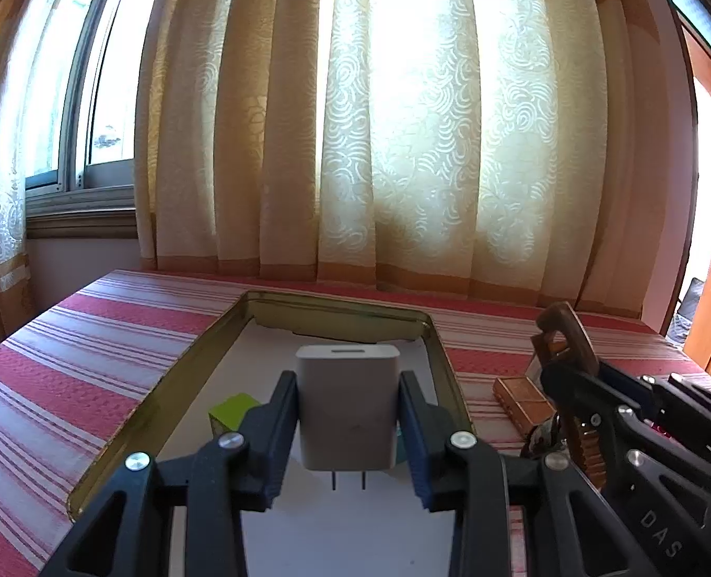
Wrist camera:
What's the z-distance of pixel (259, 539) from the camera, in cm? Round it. Its depth is about 12 cm.
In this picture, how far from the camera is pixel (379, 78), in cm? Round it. That's 43 cm.
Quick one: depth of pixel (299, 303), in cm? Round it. Pixel (299, 303) sits about 34 cm away.
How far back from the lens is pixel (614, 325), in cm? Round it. It's about 50 cm away.
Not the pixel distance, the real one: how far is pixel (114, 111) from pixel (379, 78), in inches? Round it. About 26 in.
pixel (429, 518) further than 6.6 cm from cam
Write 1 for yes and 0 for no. 1
